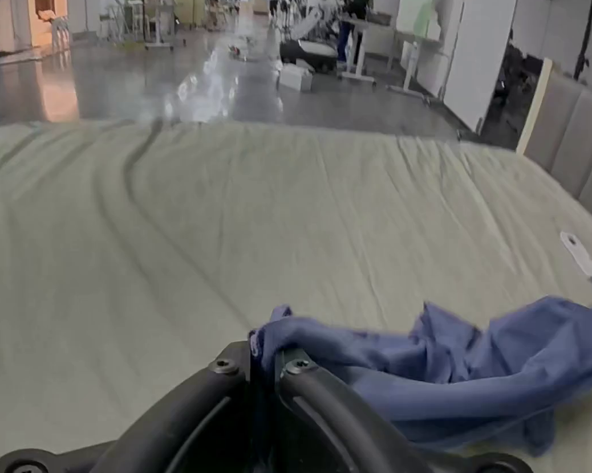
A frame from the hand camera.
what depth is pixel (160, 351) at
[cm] About 35 centimetres.
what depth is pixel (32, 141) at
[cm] About 67 centimetres.
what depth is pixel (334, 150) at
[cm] About 82 centimetres.
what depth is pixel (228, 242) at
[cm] About 50 centimetres.
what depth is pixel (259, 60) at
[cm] About 389 centimetres.
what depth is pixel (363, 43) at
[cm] About 377 centimetres.
